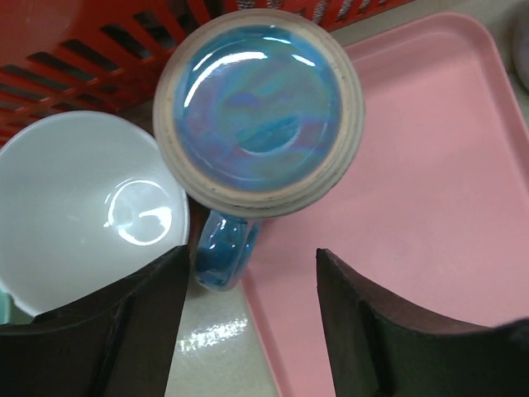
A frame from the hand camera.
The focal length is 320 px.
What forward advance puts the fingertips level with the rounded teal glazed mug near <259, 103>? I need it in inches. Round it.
Estimated 1 in.
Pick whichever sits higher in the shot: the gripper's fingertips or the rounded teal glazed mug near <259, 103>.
The rounded teal glazed mug near <259, 103> is higher in the shot.
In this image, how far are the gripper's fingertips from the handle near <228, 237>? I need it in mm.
approx 17 mm
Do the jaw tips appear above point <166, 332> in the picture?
Yes.
